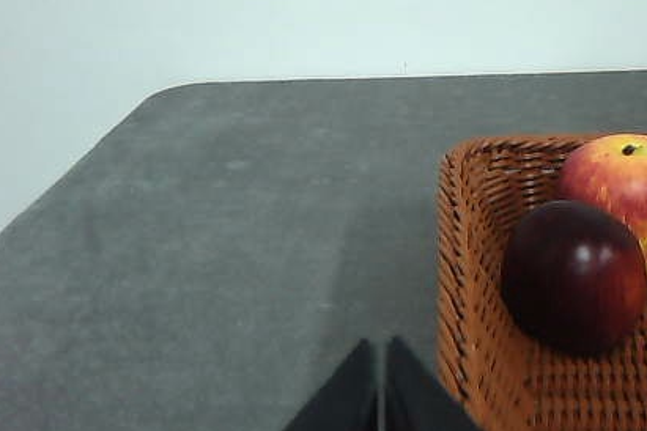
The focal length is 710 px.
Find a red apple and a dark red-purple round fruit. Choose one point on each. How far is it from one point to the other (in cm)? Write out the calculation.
Red apple: pixel (638, 178), depth: about 34.1 cm
Dark red-purple round fruit: pixel (575, 266), depth: about 30.1 cm
Difference across the image: about 5.5 cm
Depth difference = 34.1 - 30.1 = 4.0 cm
Distance = sqrt(difference across the image^2 + depth difference^2) = sqrt(5.5^2 + 4.0^2) = 6.8 cm
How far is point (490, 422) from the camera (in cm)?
23.6
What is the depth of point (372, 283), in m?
0.394
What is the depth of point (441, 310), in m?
0.269
